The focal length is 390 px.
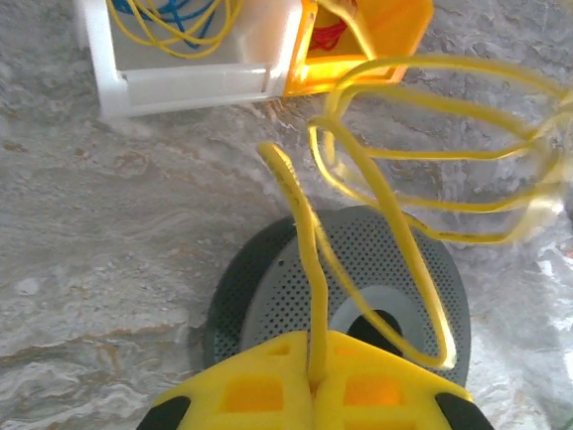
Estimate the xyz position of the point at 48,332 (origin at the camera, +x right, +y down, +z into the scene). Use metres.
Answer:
(-0.141, 0.070, 0.237)

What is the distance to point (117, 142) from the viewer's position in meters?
0.259

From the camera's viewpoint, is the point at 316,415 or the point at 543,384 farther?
the point at 543,384

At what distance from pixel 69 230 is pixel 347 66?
0.736ft

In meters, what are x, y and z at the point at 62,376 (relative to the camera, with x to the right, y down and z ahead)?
(-0.134, 0.097, 0.239)

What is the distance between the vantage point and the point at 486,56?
1.458 feet

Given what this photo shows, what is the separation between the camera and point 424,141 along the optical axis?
390 millimetres

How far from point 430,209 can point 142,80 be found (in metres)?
0.290

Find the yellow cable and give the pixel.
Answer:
[300, 217]

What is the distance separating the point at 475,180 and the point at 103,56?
14.92 inches

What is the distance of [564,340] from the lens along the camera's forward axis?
1.614 ft

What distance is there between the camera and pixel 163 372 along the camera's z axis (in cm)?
26.6

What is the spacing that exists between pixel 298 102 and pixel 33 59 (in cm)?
18.4

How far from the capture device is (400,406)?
2.39 inches

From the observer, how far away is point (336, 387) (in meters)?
0.067

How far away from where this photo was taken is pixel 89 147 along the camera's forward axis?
251 millimetres

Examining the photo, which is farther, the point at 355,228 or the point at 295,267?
the point at 355,228
